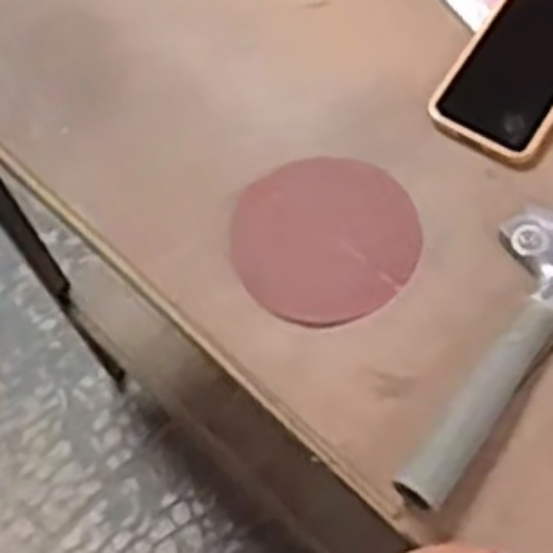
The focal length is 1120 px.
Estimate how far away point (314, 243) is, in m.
0.69
